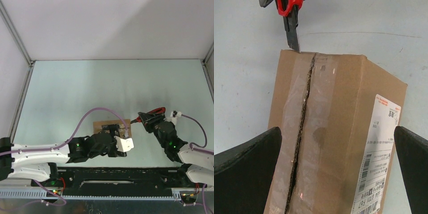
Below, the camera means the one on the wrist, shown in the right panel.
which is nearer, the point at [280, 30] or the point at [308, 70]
the point at [308, 70]
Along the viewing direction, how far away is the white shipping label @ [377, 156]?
roughly 18.4 centimeters
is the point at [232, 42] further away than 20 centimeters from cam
yep
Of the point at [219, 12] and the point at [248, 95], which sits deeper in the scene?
the point at [219, 12]
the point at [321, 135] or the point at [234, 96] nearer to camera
the point at [321, 135]
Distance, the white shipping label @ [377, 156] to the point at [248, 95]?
roughly 33.0 centimeters
